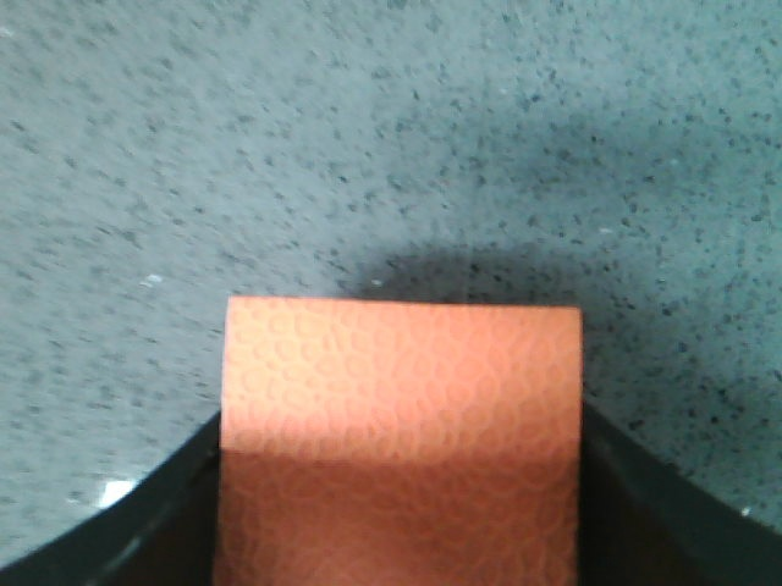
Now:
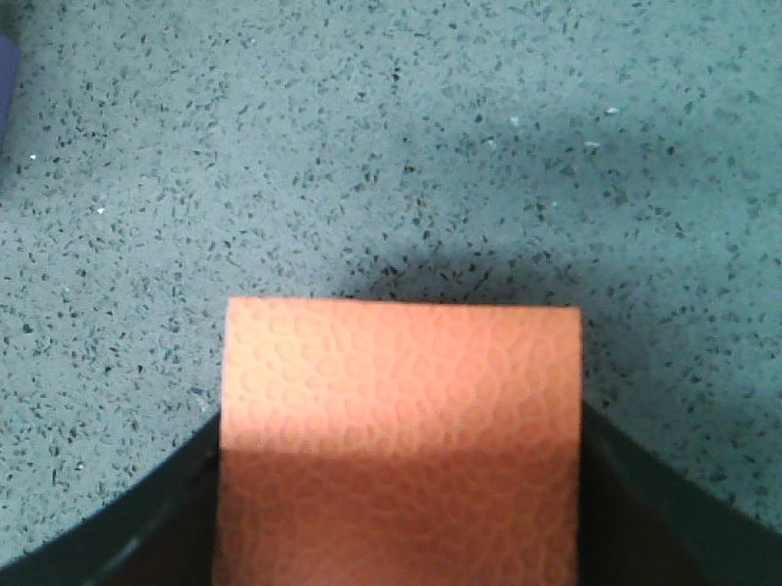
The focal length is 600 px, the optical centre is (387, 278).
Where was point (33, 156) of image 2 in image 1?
out of view
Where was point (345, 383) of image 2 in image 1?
moved
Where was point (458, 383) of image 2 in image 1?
moved
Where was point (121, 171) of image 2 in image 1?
out of view
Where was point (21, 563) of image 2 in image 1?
on the gripper
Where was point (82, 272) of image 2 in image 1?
out of view
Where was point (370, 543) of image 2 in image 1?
moved
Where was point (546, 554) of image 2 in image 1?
moved
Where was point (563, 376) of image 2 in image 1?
moved
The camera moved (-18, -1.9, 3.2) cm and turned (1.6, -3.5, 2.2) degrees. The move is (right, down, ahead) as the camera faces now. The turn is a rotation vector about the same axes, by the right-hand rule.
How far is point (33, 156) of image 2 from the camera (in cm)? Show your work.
Same point in image 1: out of view, so can't triangulate
Depth by eye ≈ 19.9 cm
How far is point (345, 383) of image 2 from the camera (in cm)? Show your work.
Same point in image 1: it moved, so can't triangulate
Depth by eye ≈ 10.0 cm
